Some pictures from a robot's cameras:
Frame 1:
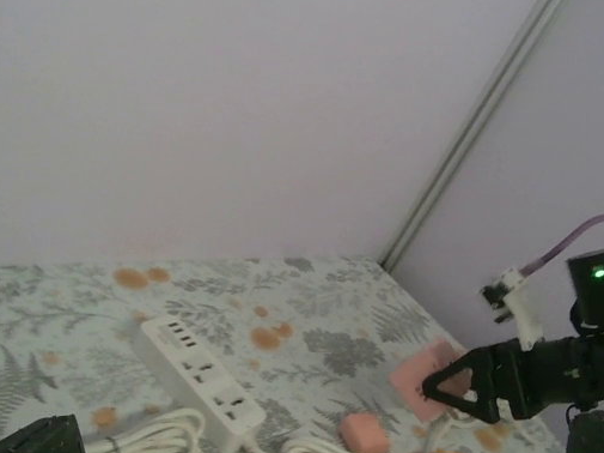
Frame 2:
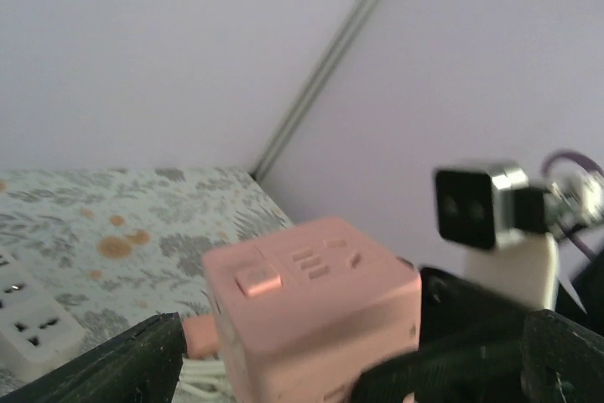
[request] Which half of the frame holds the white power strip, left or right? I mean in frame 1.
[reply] Left
